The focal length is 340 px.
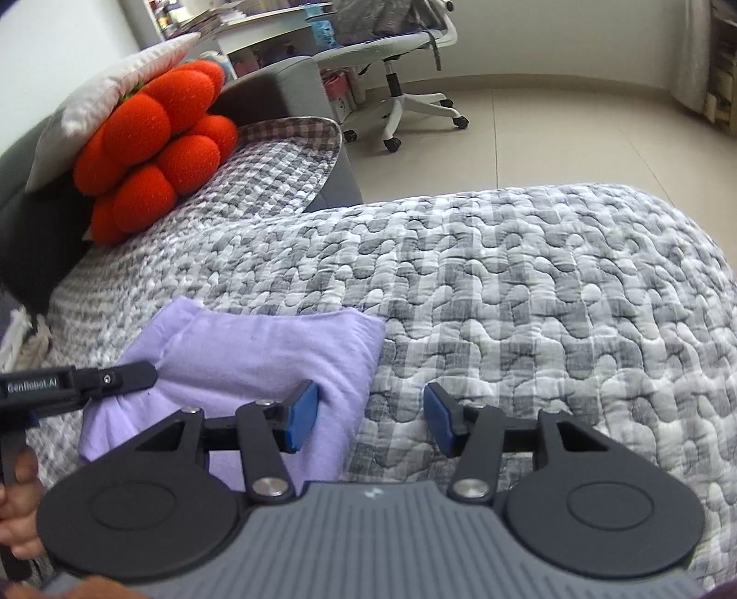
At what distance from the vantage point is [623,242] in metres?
0.196

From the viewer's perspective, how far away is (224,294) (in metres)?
0.285

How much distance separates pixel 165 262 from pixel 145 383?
21.1cm

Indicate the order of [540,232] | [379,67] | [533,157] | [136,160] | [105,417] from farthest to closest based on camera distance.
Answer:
[379,67]
[533,157]
[136,160]
[540,232]
[105,417]

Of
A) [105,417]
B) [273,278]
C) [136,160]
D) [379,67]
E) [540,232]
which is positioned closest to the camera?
[105,417]

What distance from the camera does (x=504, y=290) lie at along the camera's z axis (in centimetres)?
19.9

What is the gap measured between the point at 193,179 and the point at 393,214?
425 millimetres

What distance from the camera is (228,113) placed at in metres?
0.628

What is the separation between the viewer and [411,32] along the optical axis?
103.4 cm

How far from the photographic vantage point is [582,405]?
5.49 inches

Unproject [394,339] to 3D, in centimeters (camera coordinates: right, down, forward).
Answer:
(1.5, 2.0, 20.3)

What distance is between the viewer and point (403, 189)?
109.9 cm

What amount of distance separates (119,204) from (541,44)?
2.055m

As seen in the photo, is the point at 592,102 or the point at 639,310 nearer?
the point at 639,310

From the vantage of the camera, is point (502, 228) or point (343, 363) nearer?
point (343, 363)

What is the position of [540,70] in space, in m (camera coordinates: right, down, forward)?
(0.963, -1.335, 1.428)

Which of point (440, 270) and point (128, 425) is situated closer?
point (128, 425)

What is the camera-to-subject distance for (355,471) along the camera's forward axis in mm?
153

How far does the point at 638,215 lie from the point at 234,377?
31.8 cm

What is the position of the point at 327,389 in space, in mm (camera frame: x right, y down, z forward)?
(-20, 38, 153)

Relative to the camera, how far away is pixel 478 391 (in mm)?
163

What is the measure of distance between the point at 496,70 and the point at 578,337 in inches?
79.83
